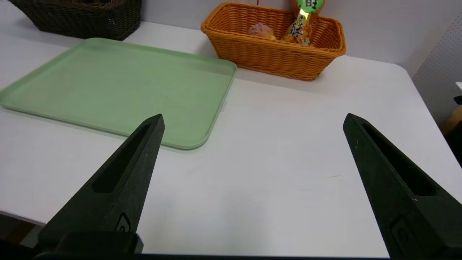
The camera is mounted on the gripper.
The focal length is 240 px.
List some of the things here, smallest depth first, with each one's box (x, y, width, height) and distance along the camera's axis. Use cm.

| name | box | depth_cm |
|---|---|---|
| green tray | [0, 38, 237, 111] | 45.6 |
| orange snack bag | [281, 0, 43, 46] | 49.5 |
| dark brown wicker basket | [9, 0, 132, 40] | 52.9 |
| orange wicker basket | [201, 3, 145, 78] | 59.0 |

